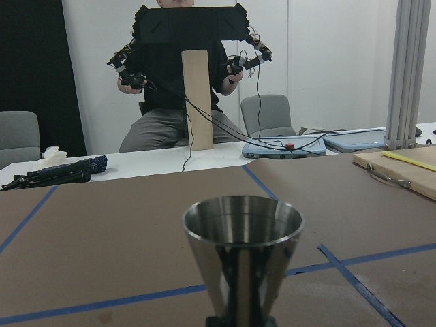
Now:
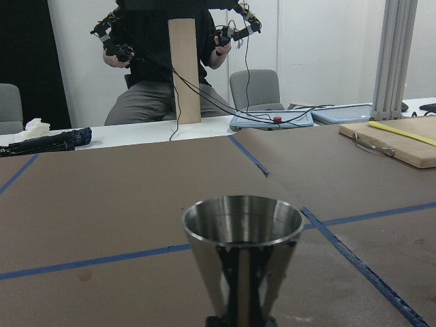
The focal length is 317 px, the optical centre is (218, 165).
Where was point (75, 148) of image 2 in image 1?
[91, 176]
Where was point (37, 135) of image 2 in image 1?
[55, 164]
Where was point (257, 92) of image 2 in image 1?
[268, 116]
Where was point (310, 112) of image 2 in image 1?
[323, 138]
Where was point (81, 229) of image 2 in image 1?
[100, 267]
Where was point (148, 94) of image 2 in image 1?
[161, 121]
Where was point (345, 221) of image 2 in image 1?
[364, 259]
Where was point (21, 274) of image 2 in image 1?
[43, 314]
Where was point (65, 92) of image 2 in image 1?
[80, 118]
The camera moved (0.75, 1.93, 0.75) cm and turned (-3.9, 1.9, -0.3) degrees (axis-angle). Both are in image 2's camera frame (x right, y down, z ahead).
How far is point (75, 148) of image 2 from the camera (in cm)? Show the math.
In image 1: (91, 176)
Lens distortion: small
With the camera's turn undone = (91, 176) rotated by (3.9, -1.9, 0.3) degrees = (79, 154)
Shift in y = 154 - 148 = 6 px, too small to triangulate
Depth by eye ≈ 101.8 cm
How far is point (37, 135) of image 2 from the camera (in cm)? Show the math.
In image 1: (55, 164)
Lens distortion: small
With the camera's turn undone = (55, 164) rotated by (3.9, -1.9, 0.3) degrees = (41, 141)
Shift in y = 141 - 135 = 6 px, too small to triangulate
Depth by eye ≈ 107.8 cm
